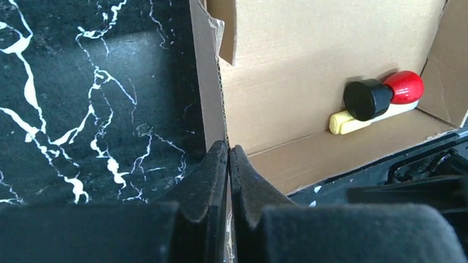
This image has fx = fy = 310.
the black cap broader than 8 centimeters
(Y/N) N.
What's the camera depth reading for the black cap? 29.7 centimeters.
